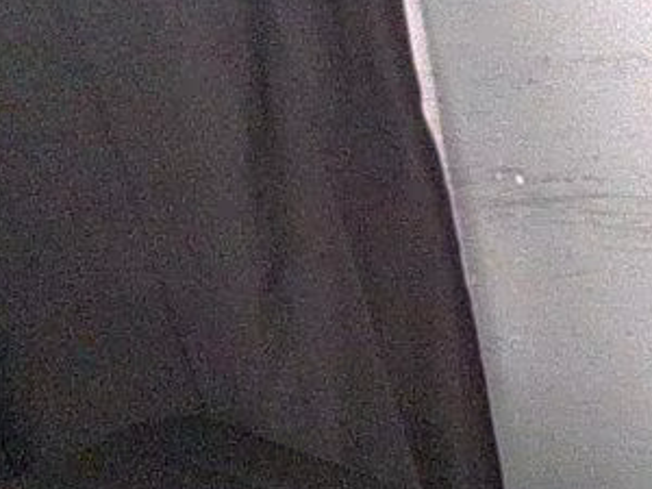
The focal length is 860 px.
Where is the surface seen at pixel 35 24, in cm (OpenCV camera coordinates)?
(-25.9, -19.8, 81.4)

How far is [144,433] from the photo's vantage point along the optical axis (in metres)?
0.896

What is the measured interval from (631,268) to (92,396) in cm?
54.8

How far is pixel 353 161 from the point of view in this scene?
3.026ft

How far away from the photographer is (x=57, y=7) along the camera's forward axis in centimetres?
82.0

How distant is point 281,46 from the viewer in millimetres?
893

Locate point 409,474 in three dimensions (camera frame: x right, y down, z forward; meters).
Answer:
(0.097, 0.266, 0.982)

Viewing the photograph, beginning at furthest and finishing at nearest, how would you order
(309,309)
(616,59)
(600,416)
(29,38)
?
(309,309) → (600,416) → (29,38) → (616,59)

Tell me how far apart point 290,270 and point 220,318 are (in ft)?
0.291

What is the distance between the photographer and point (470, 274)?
0.958 metres

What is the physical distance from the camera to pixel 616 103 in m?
0.753

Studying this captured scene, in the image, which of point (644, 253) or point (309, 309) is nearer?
point (644, 253)

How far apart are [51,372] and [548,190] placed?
0.520 m

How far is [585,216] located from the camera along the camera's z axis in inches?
32.07

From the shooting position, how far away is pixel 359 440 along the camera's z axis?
98.1 cm

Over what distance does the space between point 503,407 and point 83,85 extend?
564 mm

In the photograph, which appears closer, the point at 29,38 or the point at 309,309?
the point at 29,38

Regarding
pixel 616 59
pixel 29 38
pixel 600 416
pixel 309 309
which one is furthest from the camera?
pixel 309 309

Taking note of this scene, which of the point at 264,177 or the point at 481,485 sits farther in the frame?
the point at 481,485

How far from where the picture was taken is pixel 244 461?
0.778 metres

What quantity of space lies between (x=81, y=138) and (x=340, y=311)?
32.0 centimetres

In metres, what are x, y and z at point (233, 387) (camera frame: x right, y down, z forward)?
(-0.097, 0.156, 0.947)

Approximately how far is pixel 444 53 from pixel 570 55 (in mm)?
160
